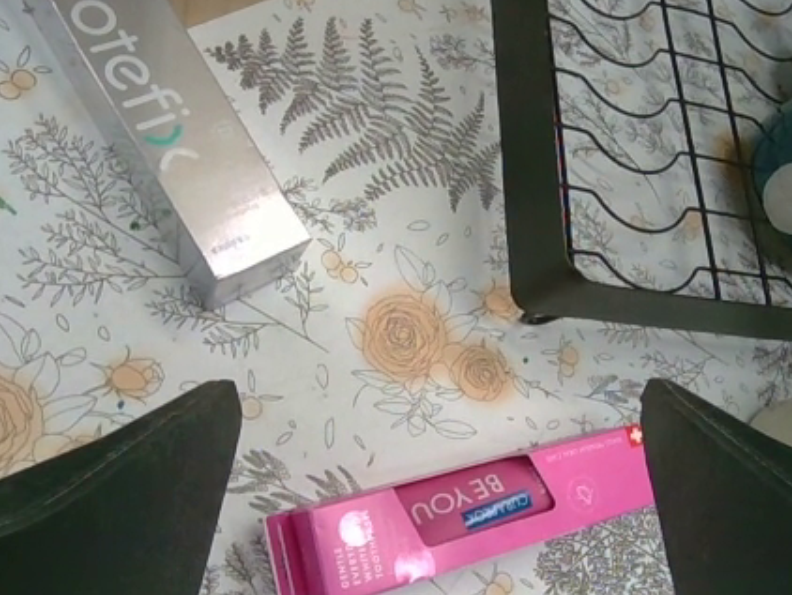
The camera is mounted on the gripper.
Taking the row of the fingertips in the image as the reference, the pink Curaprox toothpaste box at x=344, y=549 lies below it.
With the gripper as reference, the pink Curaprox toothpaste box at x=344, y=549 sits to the left.
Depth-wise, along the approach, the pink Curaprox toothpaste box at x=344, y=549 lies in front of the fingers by 1 in.
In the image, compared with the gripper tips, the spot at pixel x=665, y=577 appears lower.
